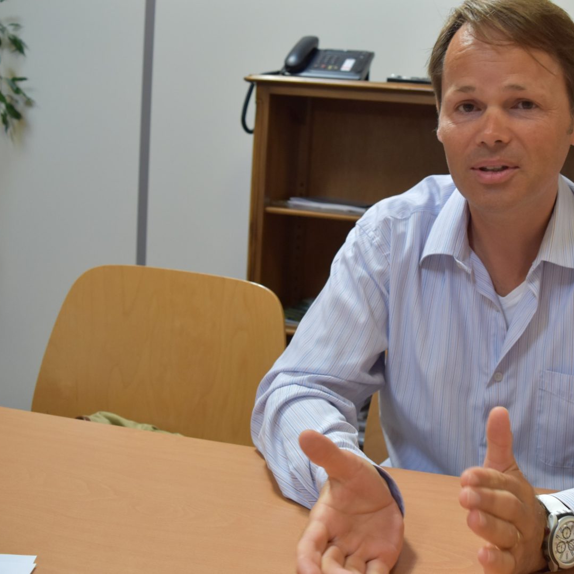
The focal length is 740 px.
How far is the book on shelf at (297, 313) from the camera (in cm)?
255.7
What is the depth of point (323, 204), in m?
2.430
